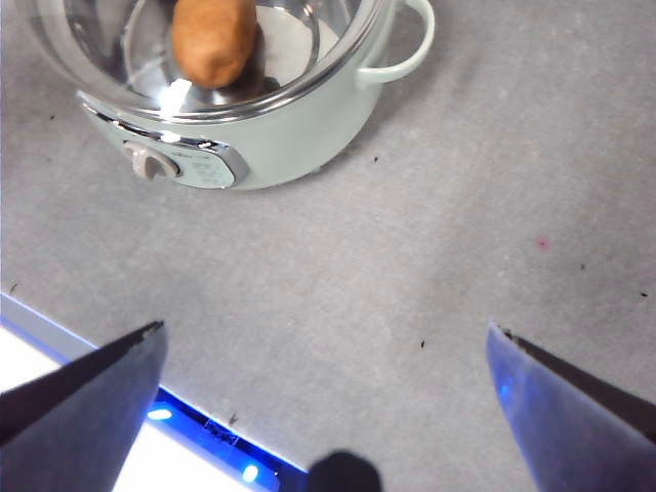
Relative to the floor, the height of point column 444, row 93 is 0.0 cm.
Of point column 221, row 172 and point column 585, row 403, point column 221, row 172 is lower.
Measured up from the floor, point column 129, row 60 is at 5.8 cm.
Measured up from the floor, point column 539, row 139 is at 0.0 cm.
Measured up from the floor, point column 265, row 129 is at 11.9 cm.
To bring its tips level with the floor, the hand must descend 26.6 cm.
